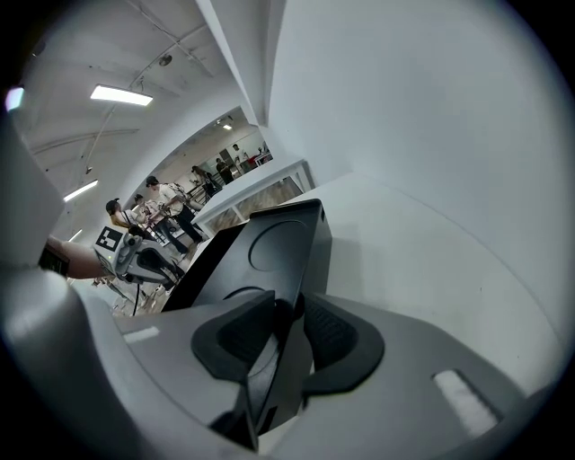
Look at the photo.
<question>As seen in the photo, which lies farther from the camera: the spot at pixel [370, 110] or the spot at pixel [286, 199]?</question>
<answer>spot at pixel [286, 199]</answer>
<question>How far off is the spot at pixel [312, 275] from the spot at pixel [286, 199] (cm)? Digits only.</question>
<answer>227.6</answer>
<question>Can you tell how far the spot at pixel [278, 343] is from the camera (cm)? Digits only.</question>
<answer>8.8</answer>
